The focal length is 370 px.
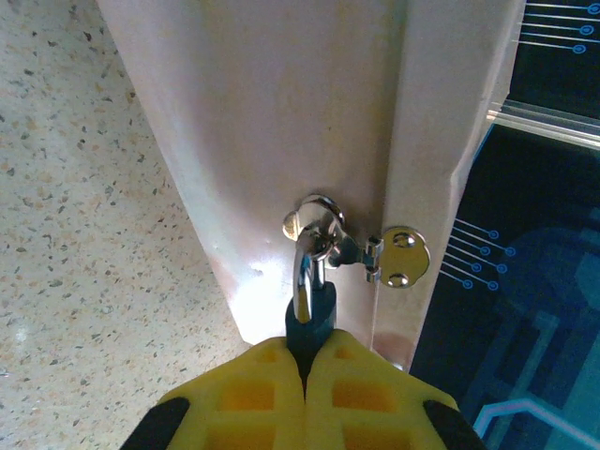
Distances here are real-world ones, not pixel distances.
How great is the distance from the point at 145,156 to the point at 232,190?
5.8cm

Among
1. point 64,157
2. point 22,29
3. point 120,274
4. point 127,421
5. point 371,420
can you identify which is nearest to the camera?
point 371,420

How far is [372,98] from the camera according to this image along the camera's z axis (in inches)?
2.83

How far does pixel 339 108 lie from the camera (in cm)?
7.7

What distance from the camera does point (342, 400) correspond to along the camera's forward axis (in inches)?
2.76

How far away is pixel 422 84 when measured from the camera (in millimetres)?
62

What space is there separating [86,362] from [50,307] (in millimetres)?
40

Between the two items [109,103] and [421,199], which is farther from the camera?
[109,103]

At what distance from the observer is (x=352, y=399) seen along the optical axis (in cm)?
7.1

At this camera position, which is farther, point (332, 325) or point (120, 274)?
point (120, 274)

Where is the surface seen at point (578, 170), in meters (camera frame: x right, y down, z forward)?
(0.532, -0.104, 0.689)

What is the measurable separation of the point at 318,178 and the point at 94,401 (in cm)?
17.5

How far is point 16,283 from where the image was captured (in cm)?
13.0

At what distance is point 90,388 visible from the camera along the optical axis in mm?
177

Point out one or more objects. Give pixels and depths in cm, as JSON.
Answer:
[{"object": "padlock", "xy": [307, 300], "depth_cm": 8.3}]

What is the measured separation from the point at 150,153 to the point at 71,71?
0.136 feet

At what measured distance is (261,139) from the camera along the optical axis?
0.094 m

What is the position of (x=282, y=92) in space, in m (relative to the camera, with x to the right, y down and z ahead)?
(-0.004, -0.030, 0.082)
